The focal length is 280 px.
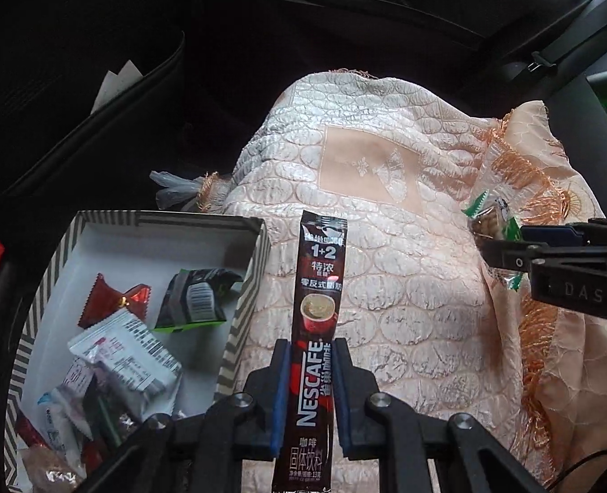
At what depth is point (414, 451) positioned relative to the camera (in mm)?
48

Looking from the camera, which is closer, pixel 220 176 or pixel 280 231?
pixel 280 231

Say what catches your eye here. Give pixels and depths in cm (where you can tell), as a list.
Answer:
- long dark-red Nescafe coffee stick (316, 326): 11.6 cm
- biscuit packet (491, 216)
- striped box (246, 308): 17.4 cm
- seat belt buckle (542, 62)
- crumpled plastic bag (175, 187): 43.3 cm
- peach quilted cloth (381, 236): 24.1 cm

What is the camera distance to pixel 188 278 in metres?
0.179

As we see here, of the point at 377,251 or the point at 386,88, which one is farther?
the point at 386,88

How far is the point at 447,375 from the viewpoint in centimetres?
16.6

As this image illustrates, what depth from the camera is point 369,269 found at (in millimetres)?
216

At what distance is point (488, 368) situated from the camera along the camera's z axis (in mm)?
172

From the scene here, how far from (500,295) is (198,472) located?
0.241 metres

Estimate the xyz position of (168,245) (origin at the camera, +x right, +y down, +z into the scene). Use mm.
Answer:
(-123, -3, 231)

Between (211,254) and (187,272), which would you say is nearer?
(187,272)

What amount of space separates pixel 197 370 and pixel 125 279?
0.117 m

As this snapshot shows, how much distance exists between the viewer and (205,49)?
491 millimetres

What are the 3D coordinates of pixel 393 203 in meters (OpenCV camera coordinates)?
(0.102, -0.051, 0.300)

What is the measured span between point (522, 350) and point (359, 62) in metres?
0.587

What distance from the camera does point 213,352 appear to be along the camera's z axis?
17.8 cm

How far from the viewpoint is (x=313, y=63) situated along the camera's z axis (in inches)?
20.42

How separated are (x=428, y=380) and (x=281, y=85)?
0.654 m
